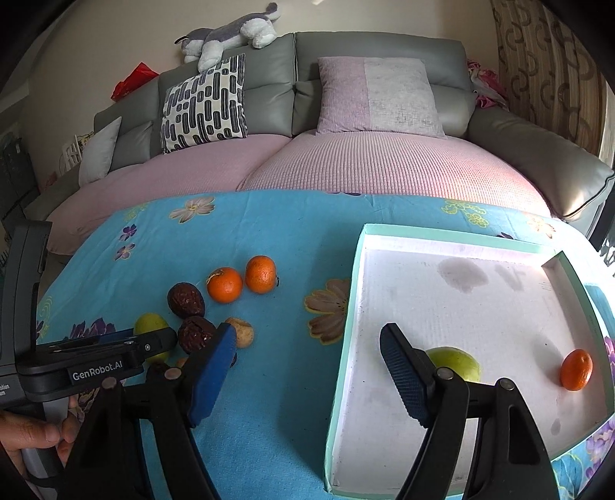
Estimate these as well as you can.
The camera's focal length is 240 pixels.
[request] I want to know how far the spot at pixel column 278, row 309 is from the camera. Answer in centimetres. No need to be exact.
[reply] 21 centimetres
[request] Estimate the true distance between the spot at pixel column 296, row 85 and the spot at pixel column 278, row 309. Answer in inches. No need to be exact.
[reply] 38 inches
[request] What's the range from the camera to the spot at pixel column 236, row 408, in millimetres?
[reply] 142 millimetres
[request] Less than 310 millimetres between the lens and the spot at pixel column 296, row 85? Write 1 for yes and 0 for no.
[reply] 0
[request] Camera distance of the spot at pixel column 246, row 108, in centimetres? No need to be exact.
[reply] 77 centimetres
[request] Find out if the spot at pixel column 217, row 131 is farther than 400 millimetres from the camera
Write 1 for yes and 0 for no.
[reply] 1
